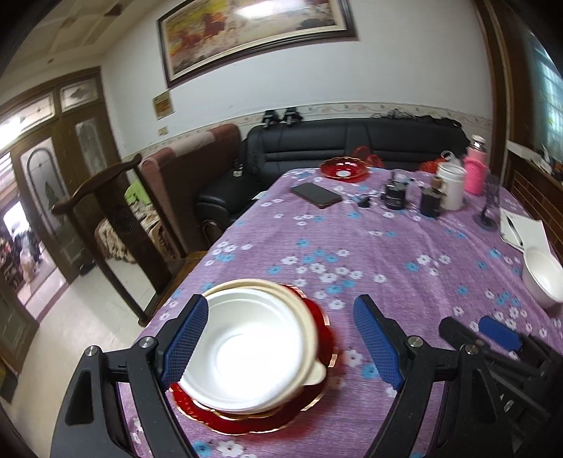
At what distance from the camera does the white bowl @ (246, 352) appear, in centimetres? 20.8 cm
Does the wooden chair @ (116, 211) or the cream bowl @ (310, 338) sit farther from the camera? The wooden chair
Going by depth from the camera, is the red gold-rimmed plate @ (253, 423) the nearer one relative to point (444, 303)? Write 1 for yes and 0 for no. 1
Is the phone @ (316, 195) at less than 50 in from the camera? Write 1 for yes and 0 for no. 1
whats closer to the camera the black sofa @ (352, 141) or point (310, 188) Point (310, 188)
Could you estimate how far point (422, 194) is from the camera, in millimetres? 430 mm
